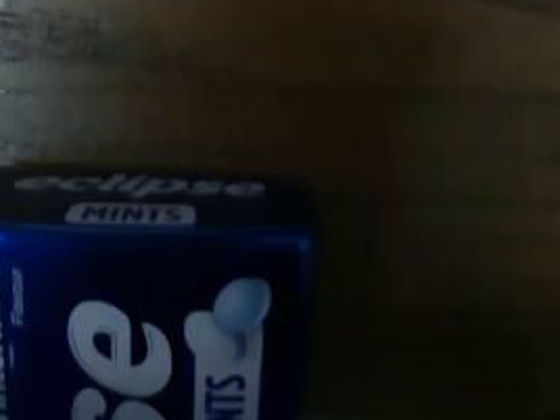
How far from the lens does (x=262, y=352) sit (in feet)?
0.237

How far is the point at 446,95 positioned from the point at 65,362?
0.058m

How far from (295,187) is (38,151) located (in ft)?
0.113

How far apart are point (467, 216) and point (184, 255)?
0.045 m

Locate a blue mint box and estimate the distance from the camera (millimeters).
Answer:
(132, 377), 72 millimeters

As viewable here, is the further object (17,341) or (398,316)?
(398,316)

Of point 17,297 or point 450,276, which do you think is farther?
point 450,276

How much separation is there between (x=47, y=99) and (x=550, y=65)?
0.066 meters

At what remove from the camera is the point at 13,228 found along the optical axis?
0.068m

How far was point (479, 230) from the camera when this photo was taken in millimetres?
97

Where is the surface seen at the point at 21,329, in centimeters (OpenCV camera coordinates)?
(-2.7, 1.3, 7.0)

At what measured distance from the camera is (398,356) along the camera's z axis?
4.01 inches

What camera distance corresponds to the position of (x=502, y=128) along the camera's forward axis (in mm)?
93

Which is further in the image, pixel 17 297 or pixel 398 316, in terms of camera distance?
pixel 398 316

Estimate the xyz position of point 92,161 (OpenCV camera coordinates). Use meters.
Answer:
(-0.025, -0.006, 0.089)

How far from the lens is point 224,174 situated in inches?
3.58

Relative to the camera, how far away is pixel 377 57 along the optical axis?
0.089m

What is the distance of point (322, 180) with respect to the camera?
0.305 feet
